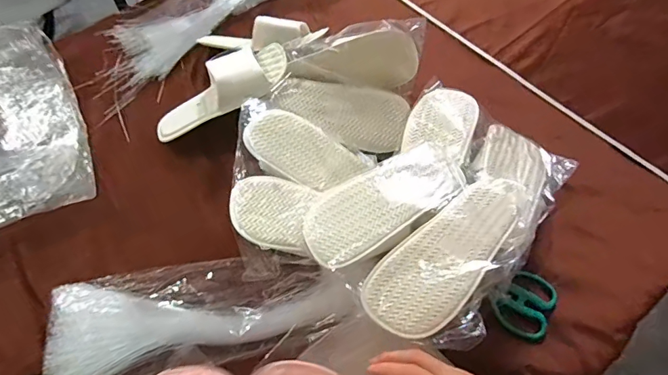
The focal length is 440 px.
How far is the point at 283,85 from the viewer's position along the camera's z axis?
683 millimetres

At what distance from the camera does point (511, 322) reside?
1.867 ft

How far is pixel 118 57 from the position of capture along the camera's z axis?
0.781 metres

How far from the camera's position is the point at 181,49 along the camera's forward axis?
2.616 ft

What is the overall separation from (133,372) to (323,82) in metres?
0.479

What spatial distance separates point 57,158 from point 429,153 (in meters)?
0.553

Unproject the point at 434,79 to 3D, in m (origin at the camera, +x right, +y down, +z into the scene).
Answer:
(0.162, -0.174, 0.714)

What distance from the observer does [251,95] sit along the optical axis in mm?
660

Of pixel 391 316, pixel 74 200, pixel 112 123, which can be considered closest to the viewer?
pixel 391 316

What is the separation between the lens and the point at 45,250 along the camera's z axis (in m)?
0.620

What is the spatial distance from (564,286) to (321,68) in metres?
0.471

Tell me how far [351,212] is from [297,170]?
0.111m

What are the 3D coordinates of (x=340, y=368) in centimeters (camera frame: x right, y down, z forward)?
(0.8, 21.9, 53.5)

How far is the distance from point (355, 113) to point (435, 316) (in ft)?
1.097

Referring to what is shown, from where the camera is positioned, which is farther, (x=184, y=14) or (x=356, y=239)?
(x=184, y=14)

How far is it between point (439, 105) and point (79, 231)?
568 millimetres

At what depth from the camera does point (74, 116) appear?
0.721m

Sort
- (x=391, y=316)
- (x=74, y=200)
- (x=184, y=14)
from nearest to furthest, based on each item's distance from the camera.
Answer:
(x=391, y=316) < (x=74, y=200) < (x=184, y=14)

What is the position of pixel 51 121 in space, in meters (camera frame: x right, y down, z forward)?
(-0.455, -0.106, 0.712)

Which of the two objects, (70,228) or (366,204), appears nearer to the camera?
(366,204)

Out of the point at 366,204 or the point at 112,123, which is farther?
the point at 112,123

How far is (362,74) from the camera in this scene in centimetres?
70.5

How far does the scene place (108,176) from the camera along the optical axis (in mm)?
681
